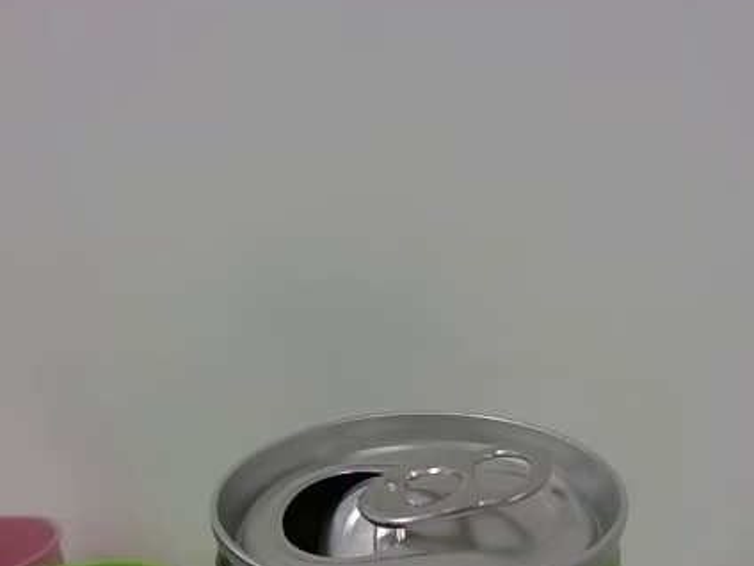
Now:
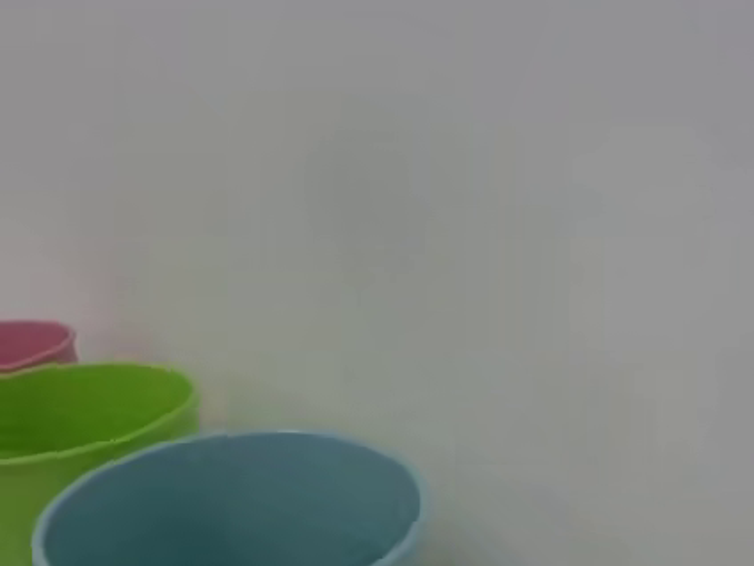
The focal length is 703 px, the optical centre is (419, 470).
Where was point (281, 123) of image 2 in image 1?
[250, 330]
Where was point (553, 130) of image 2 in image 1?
[504, 334]
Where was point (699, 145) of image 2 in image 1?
[637, 345]
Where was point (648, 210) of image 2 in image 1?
[599, 401]
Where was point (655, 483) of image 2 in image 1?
out of view
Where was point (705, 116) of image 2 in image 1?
[638, 321]
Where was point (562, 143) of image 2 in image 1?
[513, 345]
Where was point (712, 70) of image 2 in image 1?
[638, 284]
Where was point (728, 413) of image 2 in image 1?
out of view
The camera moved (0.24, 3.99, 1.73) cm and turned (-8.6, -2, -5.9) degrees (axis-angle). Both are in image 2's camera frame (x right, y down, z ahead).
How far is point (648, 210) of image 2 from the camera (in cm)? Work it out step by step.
Same point in image 1: (599, 401)
Lens distortion: small
With the camera's turn undone = (599, 401) rotated by (8.6, 2, 5.9) degrees = (642, 312)
Shift in y = 312 - 210 = 102 px
Pixels from centre = 312 - 470 = -158 px
Depth = (focal length * move down - pixels from centre * move ahead) / shift = (703 * 3.99 - (-158) * 1.73) / 102 = (2804.97 - (-273.34)) / 102 = 3078.31 / 102 = 30.2 cm
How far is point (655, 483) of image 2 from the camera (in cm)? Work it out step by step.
Same point in image 1: out of view, so can't triangulate
Estimated depth: about 33.7 cm
